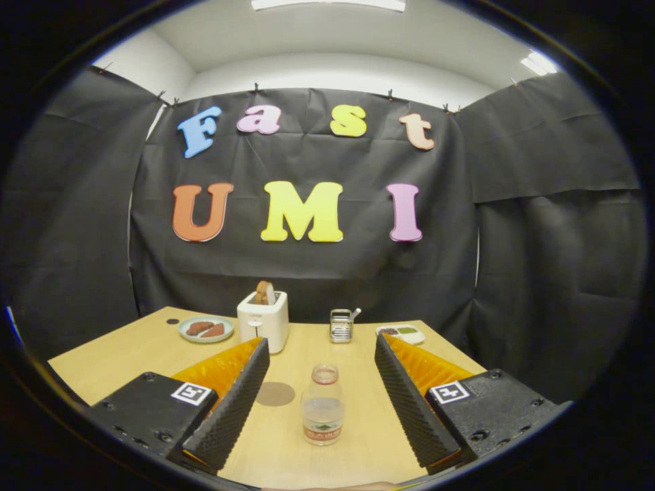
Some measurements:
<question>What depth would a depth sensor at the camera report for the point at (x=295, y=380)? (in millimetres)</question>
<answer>424 mm</answer>
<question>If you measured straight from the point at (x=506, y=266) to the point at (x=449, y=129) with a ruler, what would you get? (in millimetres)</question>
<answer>952 mm</answer>
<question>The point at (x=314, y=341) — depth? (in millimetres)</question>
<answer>622 mm</answer>
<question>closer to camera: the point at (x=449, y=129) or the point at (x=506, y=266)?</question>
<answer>the point at (x=506, y=266)</answer>
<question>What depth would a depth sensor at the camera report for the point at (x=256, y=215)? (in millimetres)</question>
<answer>926 mm</answer>
